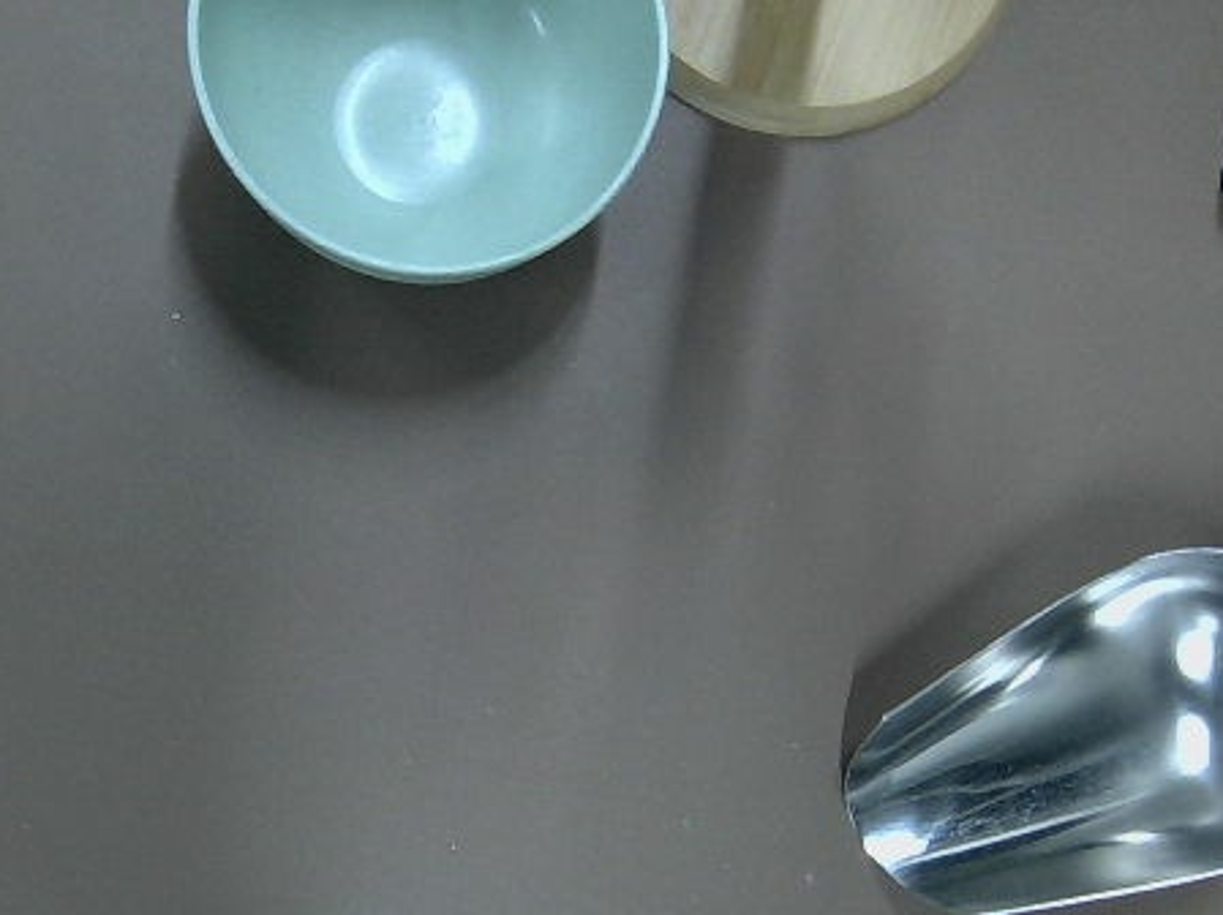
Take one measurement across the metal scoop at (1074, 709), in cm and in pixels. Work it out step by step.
True span ≈ 9.3 cm
Opposite edges: (1052, 603), (1114, 896)
Span in pixels = √((1114 - 1052)² + (896 - 603)²) = 299 px
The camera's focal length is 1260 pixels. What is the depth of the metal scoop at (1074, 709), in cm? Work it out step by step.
Distance from the camera = focal length · true span / span in pixels = 1260 · 9.3 / 299 = 39.2 cm
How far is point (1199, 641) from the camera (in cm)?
39.1
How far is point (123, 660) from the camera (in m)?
0.393
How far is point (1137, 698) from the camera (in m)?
0.392
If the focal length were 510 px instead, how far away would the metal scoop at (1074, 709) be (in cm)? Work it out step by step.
Distance from the camera = focal length · true span / span in pixels = 510 · 9.3 / 299 = 15.9 cm
